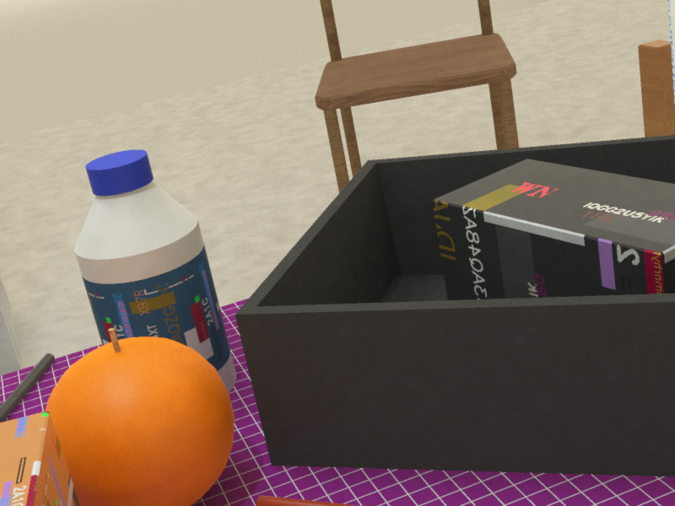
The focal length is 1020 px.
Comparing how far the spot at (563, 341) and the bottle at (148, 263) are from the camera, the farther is the bottle at (148, 263).
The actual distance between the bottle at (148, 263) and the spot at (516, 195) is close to 17.6 centimeters.
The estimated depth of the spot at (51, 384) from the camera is 57.2 centimeters.
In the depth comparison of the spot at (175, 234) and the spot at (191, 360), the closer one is the spot at (191, 360).
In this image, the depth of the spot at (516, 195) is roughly 48.3 centimeters.
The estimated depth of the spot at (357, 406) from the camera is 42.7 centimeters.
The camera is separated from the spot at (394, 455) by 43.1 centimeters.
